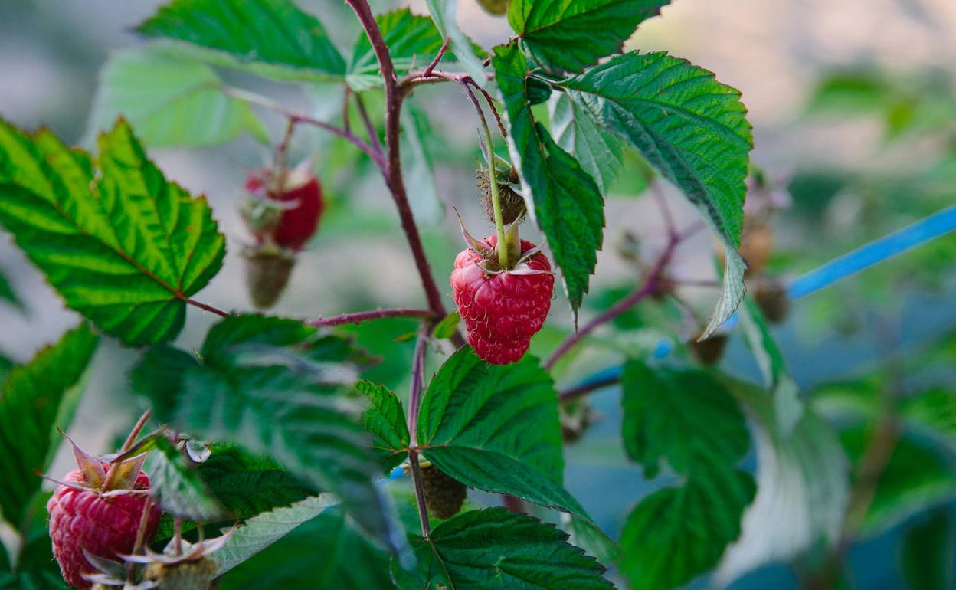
- the thorny stem at (621,304) est. width: 3 millimeters
- the raspberry at (502,302) grip opening: 17 millimeters
- the ripe red raspberry at (96,522)_width: 22 millimeters
- true length of the fruit stalk at (493,188): 33 millimeters
- the fruit stalk at (493,188) depth (from camera): 215 millimeters
- depth at the thorny stem at (621,304): 332 millimeters
